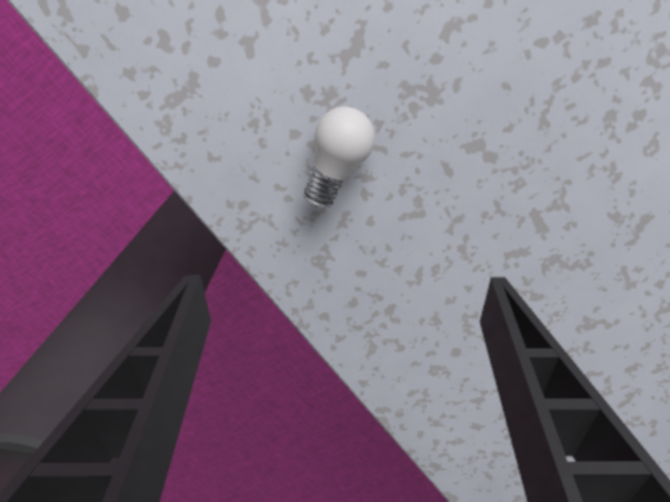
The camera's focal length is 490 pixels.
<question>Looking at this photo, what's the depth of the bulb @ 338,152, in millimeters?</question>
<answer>It's 188 mm away.</answer>
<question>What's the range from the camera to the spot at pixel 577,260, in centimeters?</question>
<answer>23.3 cm from the camera.</answer>
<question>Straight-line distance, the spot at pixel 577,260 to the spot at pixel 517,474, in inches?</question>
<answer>About 6.3 in, straight-line.</answer>
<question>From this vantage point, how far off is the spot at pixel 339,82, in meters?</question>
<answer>That's 0.198 m.</answer>
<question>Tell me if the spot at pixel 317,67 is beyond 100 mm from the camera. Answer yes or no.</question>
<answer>yes</answer>
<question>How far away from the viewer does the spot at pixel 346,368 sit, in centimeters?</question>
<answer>27.2 cm or so.</answer>
